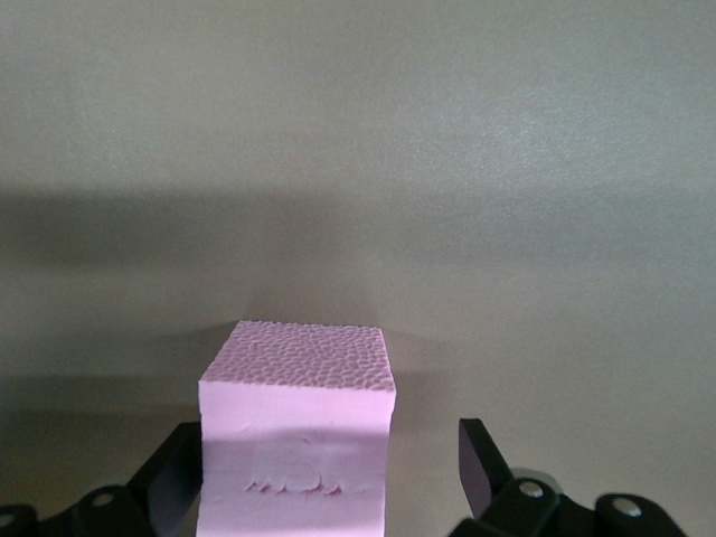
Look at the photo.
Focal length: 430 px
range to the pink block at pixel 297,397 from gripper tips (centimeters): 5
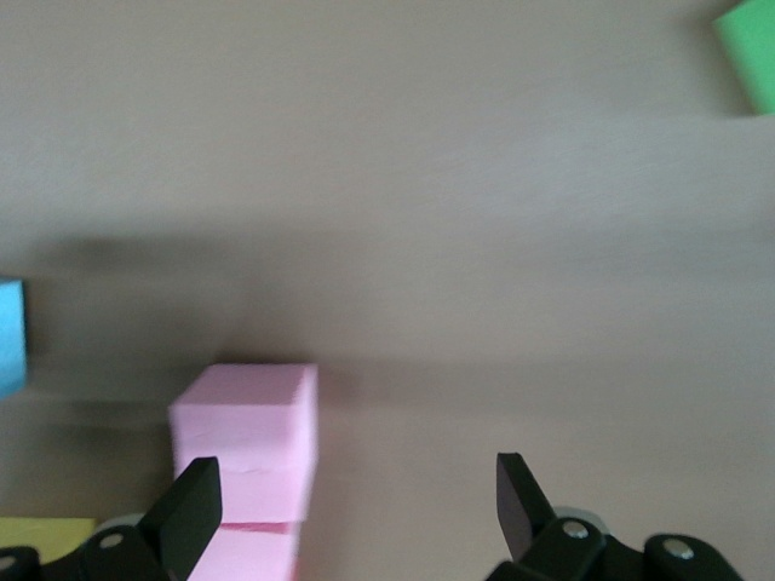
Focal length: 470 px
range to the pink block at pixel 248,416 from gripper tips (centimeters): 8
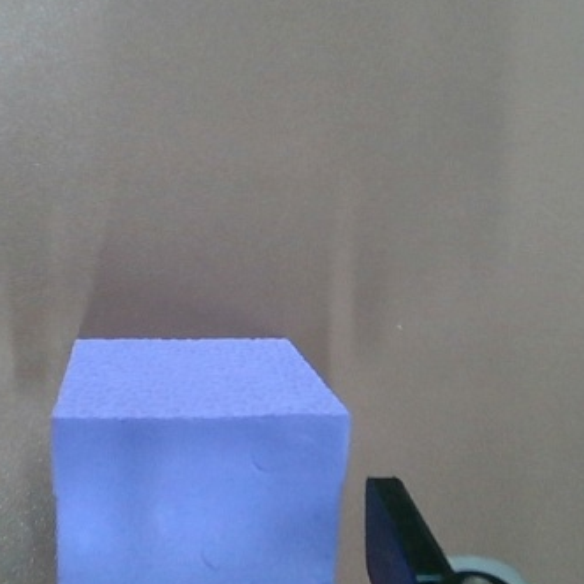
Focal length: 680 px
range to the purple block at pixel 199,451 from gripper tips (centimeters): 3
